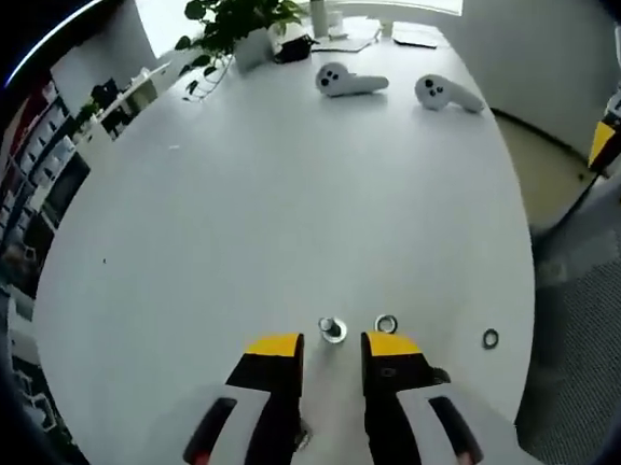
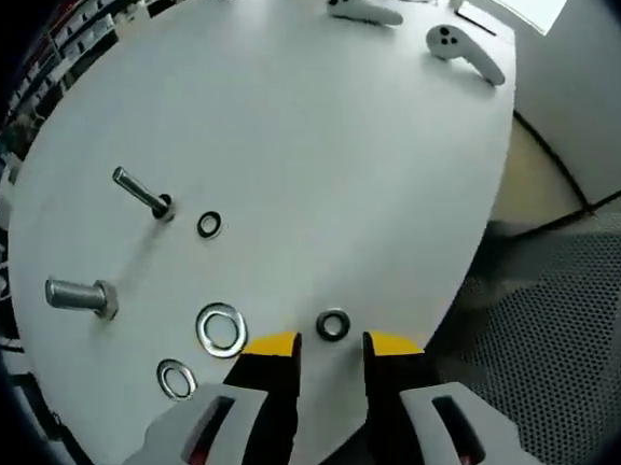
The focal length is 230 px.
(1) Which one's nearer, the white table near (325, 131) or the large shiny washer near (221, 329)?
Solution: the large shiny washer
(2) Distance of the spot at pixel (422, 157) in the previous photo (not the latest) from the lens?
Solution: about 10.1 inches
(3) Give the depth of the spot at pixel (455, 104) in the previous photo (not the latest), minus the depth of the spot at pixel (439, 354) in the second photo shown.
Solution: 7.8 inches
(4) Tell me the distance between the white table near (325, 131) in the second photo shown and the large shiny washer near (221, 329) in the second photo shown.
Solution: about 6.3 inches
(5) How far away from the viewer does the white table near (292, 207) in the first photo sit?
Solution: about 9.8 inches
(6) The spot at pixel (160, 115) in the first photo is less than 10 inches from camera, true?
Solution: no
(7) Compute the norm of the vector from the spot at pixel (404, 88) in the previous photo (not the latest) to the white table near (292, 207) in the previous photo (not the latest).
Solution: about 13.6 inches
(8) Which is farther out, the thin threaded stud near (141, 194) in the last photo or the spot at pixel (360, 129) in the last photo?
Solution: the spot at pixel (360, 129) in the last photo
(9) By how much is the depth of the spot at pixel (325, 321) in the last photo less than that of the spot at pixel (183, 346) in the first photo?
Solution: 2.4 inches
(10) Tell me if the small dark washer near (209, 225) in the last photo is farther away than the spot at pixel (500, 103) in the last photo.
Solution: no
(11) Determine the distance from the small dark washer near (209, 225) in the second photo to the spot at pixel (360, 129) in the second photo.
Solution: about 5.3 inches
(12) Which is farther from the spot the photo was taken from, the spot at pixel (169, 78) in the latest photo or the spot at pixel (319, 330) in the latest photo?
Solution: the spot at pixel (169, 78) in the latest photo
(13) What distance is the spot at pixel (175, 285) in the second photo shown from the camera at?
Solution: about 5.3 inches
